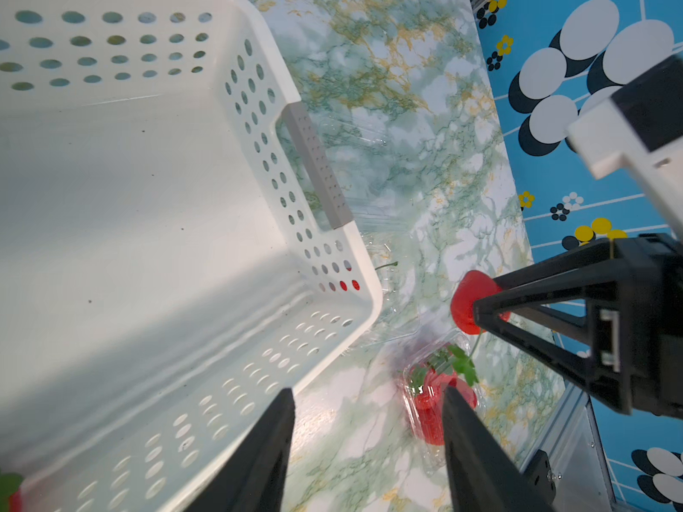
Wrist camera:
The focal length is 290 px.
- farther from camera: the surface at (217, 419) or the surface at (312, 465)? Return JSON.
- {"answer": "surface at (312, 465)"}
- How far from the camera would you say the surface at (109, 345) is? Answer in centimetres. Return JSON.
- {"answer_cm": 19.1}
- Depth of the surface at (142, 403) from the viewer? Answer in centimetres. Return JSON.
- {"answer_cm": 19.8}
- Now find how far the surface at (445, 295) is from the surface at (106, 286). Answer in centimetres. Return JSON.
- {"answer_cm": 33.6}
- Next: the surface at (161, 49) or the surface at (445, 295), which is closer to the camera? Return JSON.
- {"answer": "surface at (161, 49)"}
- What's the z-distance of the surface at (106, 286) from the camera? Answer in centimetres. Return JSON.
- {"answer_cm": 19.3}
